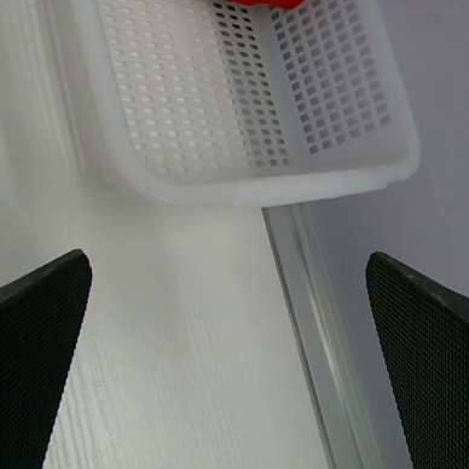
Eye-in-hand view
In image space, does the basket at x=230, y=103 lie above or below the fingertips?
above

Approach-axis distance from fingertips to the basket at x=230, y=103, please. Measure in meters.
0.24 m

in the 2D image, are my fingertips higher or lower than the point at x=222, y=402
higher

